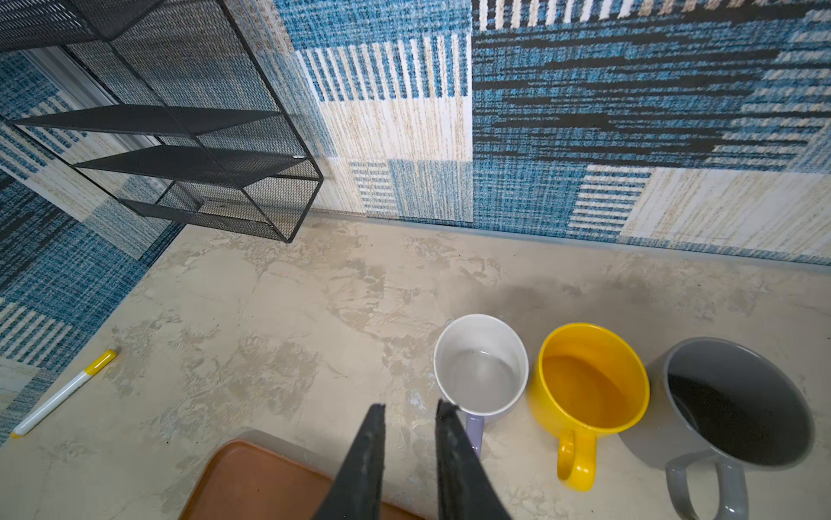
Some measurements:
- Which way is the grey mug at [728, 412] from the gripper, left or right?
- Right for the grey mug at [728, 412].
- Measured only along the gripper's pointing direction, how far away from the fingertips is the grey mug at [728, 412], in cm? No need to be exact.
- I'd say 10 centimetres.
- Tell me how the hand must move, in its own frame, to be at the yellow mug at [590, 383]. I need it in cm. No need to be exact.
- Measured from the fingertips in the gripper's frame, the yellow mug at [590, 383] lies 20 centimetres to the right, 17 centimetres down and 16 centimetres forward.
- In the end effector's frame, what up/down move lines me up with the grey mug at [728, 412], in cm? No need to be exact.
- The up/down move of the end effector in its own frame that lines it up with the grey mug at [728, 412] is 13 centimetres down.
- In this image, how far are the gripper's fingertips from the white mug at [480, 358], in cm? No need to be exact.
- About 28 centimetres straight-line.
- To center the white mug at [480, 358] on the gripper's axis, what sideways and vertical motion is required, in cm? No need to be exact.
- In the end effector's frame, pointing the fingers straight at the white mug at [480, 358] calls for a shift of 9 centimetres to the right and 18 centimetres down.
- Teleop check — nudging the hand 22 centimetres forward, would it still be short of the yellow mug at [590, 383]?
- no
